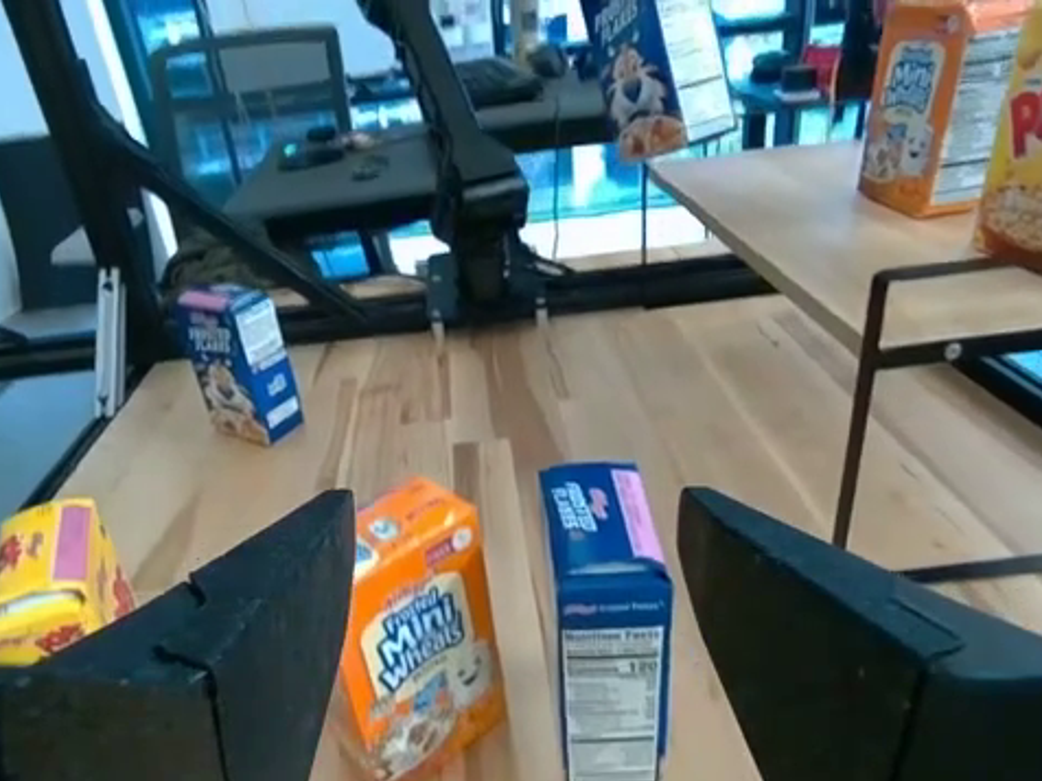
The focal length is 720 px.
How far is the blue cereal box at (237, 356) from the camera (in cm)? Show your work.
Real size ≈ 13.0 cm
Endpoints: (218, 286), (261, 442)
Apparent size = √((261 − 218)² + (442 − 286)²) = 162 px
Depth = focal length × real size ÷ apparent size = 720 × 13.0 ÷ 162 = 57.8 cm
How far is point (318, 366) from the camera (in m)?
0.712
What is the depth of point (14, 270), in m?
3.567
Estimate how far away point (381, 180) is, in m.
1.120
